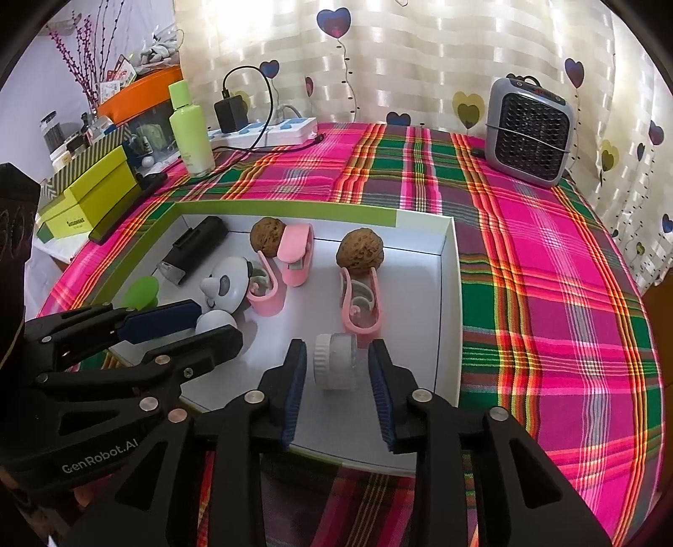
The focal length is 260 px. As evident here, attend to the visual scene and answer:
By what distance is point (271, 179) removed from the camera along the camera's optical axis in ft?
0.91

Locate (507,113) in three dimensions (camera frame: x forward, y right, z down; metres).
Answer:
(0.204, 0.204, -0.199)

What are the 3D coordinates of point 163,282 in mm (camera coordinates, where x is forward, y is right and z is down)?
(187, -147, 1)

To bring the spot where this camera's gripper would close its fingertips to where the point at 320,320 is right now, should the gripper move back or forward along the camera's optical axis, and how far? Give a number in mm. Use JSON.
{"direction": "forward", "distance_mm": 23}

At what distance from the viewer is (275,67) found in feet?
1.29

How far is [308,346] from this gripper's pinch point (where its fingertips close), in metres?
0.02

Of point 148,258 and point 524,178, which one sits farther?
point 524,178

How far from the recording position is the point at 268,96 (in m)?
0.45

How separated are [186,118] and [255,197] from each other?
0.584 feet

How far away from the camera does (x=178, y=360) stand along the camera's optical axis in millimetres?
95

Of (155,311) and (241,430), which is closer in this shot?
(241,430)

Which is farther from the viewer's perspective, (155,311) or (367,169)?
(367,169)

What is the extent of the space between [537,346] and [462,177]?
0.691ft

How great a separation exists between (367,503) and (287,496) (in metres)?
0.04

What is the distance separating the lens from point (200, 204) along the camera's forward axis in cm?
20.0

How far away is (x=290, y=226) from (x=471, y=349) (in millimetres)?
143

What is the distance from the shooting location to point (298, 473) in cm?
9.7

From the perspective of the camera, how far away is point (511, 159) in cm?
24.0

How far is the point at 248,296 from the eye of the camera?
0.481 feet

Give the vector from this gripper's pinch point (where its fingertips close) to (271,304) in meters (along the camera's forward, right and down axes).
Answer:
(0.021, -0.039, -0.023)

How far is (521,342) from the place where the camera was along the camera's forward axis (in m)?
0.13

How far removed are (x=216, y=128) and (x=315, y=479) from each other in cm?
67.2

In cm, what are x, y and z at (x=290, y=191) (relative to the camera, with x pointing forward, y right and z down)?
(25.4, -4.5, -9.4)

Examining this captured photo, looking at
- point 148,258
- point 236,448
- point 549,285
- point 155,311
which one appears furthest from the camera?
point 148,258

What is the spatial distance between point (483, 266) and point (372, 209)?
0.300ft

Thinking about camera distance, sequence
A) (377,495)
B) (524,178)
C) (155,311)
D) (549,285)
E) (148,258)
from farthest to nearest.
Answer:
(524,178), (148,258), (549,285), (155,311), (377,495)

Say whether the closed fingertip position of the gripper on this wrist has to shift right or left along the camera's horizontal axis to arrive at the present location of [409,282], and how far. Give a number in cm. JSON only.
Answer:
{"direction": "right", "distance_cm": 4.7}
